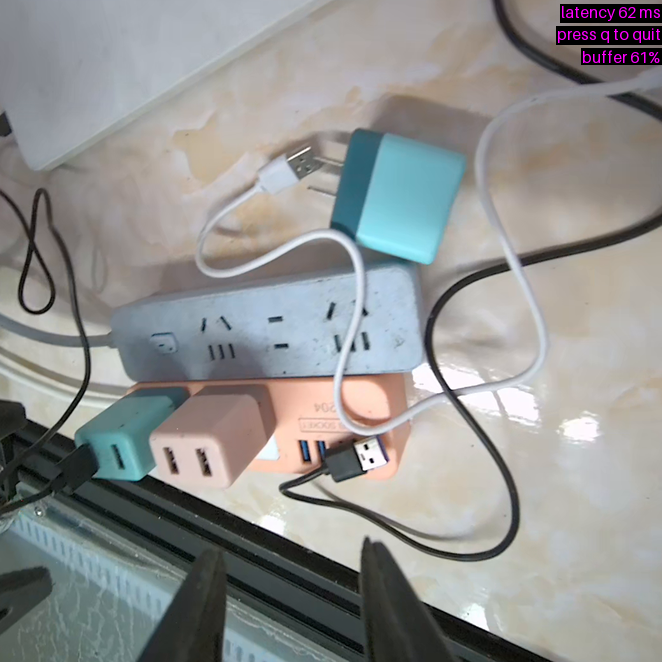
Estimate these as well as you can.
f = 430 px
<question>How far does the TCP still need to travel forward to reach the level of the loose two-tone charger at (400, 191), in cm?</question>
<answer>Looks like 11.1 cm.</answer>
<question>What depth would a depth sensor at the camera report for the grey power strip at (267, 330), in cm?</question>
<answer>Its depth is about 21.0 cm.</answer>
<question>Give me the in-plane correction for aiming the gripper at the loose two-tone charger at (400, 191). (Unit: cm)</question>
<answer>4.1 cm to the right and 5.9 cm up should do it.</answer>
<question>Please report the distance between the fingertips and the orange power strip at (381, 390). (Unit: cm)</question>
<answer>Roughly 10.7 cm.</answer>
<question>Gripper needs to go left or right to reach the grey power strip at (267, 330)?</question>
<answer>It's left for the grey power strip at (267, 330).</answer>
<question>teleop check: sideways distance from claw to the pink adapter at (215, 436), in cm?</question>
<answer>From here, 3.3 cm to the left.</answer>
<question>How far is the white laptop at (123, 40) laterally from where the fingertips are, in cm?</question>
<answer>8.5 cm to the left, roughly.</answer>
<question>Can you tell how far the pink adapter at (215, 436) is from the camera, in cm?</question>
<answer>Approximately 17.9 cm.</answer>
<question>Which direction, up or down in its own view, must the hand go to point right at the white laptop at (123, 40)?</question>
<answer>Up in the wrist-cam view.</answer>
